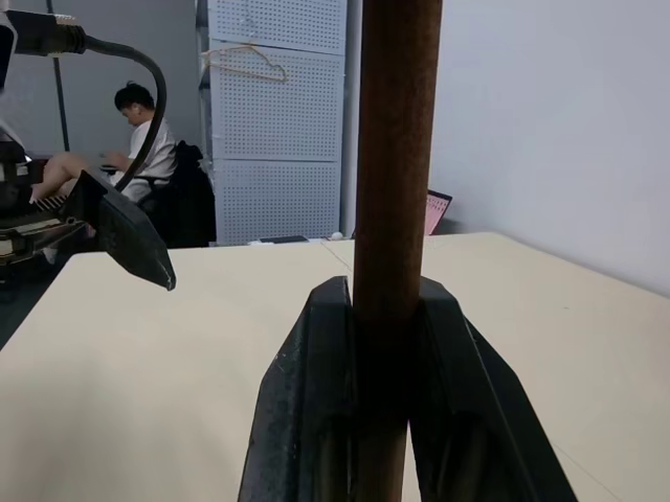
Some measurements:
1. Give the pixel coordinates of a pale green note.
I don't see any pale green note in this image.
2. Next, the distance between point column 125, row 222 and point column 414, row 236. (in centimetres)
Approx. 14.6 centimetres.
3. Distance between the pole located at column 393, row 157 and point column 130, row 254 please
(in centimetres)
Approx. 14.3 centimetres.
